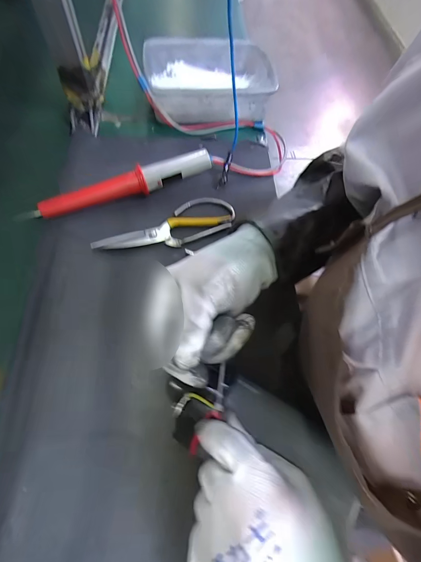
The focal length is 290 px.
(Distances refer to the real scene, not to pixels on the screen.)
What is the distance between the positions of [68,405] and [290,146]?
1.734m

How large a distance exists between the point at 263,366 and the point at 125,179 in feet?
1.023

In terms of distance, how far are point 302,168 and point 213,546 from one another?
1.684m

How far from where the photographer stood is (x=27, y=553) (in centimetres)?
24.7

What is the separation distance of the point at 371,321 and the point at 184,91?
448mm

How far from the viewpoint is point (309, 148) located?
1703 millimetres

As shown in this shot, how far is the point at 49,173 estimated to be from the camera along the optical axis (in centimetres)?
62.3

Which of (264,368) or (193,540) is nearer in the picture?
(193,540)

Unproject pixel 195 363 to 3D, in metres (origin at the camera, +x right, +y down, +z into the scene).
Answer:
(-0.011, 0.060, 0.209)

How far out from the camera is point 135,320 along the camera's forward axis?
35.4 cm

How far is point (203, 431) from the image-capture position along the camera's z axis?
21.5 cm

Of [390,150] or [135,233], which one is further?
[135,233]

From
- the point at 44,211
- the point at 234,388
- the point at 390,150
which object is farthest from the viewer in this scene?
the point at 44,211

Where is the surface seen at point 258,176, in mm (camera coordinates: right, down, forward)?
(79, -171, 469)

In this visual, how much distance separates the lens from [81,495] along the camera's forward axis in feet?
0.878

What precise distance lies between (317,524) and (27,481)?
0.256 meters

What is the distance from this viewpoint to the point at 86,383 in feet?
1.059

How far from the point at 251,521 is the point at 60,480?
0.203 metres

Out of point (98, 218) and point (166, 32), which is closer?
point (98, 218)

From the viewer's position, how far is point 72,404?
1.013 ft

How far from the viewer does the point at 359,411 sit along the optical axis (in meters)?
0.169

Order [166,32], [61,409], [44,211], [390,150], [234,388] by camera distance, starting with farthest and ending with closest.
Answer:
[166,32]
[44,211]
[61,409]
[234,388]
[390,150]

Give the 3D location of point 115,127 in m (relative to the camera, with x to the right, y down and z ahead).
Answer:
(-0.170, -0.275, 0.512)
